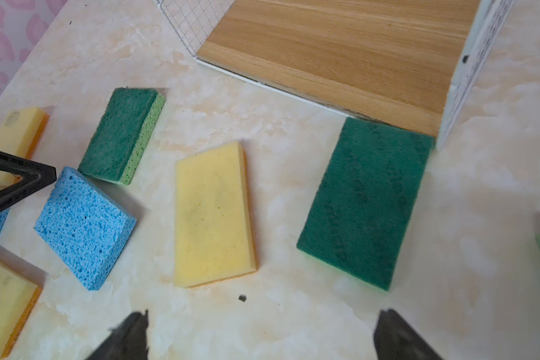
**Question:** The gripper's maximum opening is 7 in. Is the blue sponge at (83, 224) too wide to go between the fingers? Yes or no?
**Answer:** no

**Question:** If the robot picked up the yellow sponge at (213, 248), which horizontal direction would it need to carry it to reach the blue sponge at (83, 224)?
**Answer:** left

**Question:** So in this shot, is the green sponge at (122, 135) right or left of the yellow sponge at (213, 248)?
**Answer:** left

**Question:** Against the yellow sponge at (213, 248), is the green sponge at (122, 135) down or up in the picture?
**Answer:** up

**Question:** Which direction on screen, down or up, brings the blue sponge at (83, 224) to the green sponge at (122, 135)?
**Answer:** up

